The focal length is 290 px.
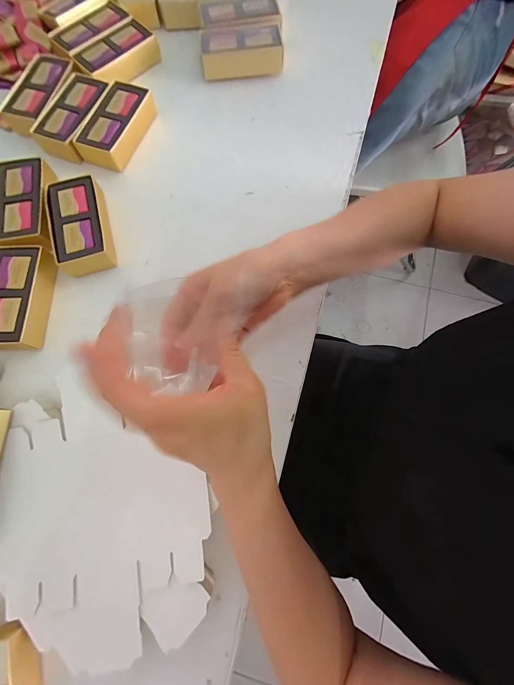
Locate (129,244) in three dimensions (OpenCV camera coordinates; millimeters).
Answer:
(-158, -121, 353)

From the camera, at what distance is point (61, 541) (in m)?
0.250

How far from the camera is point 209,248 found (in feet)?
1.173

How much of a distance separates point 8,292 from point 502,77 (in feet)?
4.176

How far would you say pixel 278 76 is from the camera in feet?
1.407

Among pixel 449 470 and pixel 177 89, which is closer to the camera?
pixel 449 470

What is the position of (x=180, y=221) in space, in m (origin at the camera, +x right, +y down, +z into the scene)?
(-0.097, -0.153, 0.362)

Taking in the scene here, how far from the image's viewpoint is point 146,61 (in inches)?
16.26

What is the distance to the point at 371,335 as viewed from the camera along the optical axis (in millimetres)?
1076

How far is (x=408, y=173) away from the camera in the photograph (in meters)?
0.786

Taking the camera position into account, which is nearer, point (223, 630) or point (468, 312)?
point (223, 630)

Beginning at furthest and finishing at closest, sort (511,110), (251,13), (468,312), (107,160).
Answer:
(468,312)
(511,110)
(251,13)
(107,160)

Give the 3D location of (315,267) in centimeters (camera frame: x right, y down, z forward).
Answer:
(5.1, -6.6, 25.0)

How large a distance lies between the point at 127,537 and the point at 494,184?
44.0 centimetres

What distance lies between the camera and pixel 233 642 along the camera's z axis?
25.2 cm

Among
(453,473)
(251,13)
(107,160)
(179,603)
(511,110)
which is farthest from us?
(511,110)

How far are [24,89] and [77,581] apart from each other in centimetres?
58.5

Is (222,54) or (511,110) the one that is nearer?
(222,54)

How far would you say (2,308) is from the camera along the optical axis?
30.3 centimetres

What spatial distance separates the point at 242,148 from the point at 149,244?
0.614 ft

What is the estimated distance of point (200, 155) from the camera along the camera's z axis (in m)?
0.383

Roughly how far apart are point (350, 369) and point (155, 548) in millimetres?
342

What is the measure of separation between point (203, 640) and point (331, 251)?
0.353 meters
